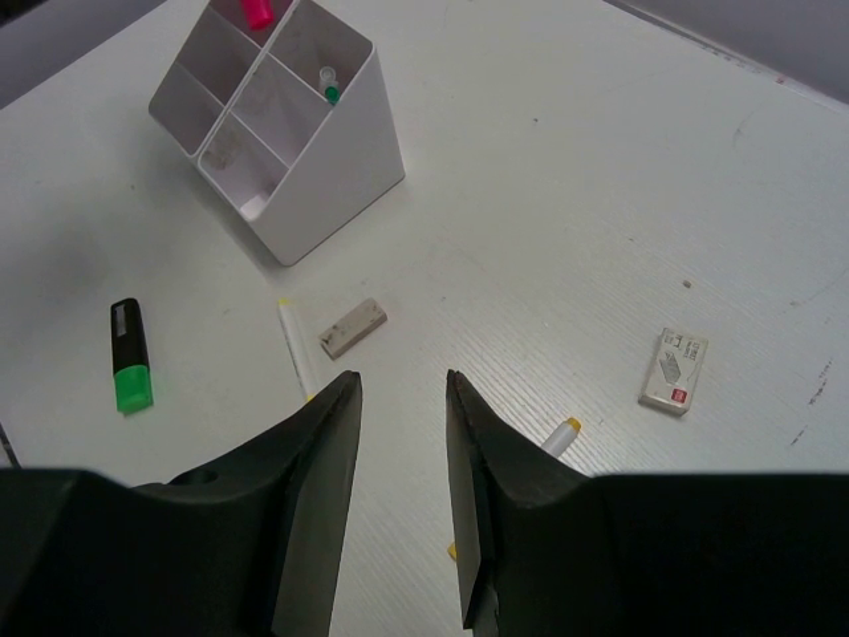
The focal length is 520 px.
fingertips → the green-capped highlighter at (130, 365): 36.1 centimetres
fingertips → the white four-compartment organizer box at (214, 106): 40.6 centimetres
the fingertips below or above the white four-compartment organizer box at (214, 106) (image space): below
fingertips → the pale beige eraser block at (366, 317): 26.7 centimetres
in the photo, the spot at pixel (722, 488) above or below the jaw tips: below
